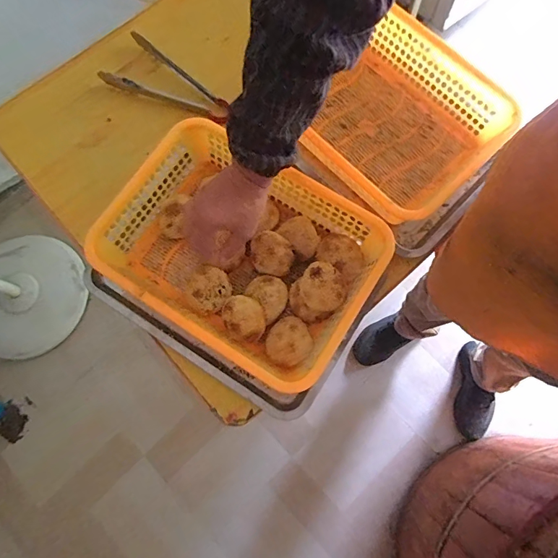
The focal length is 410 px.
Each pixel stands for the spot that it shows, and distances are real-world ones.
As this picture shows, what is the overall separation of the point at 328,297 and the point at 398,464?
885mm

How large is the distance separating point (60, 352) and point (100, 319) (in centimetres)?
15.5

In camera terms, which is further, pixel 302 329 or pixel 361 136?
pixel 361 136

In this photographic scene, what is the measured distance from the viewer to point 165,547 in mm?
1141

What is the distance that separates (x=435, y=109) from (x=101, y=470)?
125.9cm

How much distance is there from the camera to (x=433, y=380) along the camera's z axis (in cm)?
124.7

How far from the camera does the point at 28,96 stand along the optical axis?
705mm

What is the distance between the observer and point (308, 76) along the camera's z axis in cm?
38.7

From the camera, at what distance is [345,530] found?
1.163 meters

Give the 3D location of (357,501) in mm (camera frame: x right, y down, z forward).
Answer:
(227, 643, 1183)

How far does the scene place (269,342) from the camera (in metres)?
0.556

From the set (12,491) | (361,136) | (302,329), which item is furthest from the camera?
(12,491)

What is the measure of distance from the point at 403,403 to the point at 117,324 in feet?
3.089

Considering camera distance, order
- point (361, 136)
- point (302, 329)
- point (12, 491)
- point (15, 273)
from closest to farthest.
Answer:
1. point (302, 329)
2. point (361, 136)
3. point (12, 491)
4. point (15, 273)

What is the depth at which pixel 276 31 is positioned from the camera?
358mm

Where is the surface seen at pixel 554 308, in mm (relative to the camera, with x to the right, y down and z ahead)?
(325, 34, 481)

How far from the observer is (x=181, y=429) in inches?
48.45

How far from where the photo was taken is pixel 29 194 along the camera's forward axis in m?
1.428

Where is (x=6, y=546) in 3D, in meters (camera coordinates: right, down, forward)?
(-0.746, 0.732, 1.120)

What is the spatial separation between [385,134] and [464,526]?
2.426 feet

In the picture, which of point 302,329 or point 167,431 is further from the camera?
point 167,431

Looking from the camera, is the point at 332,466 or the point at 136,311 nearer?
the point at 136,311

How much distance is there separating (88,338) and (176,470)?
503mm
